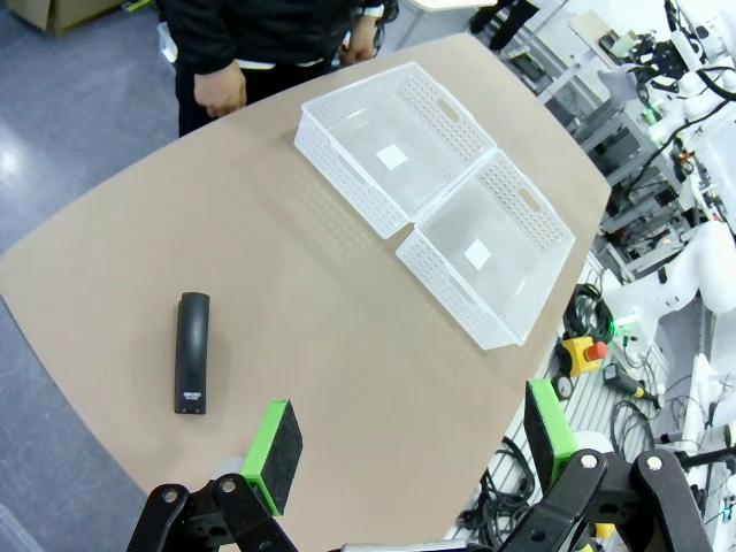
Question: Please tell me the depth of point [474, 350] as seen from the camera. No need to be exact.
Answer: 58 centimeters.

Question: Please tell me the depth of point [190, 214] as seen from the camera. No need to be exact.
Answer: 46 centimeters.

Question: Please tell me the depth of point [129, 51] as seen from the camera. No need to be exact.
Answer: 156 centimeters.

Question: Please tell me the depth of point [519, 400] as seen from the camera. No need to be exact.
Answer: 58 centimeters.

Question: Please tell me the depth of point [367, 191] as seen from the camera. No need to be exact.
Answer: 53 centimeters.

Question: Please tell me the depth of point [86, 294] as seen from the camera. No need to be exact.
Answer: 37 centimeters.

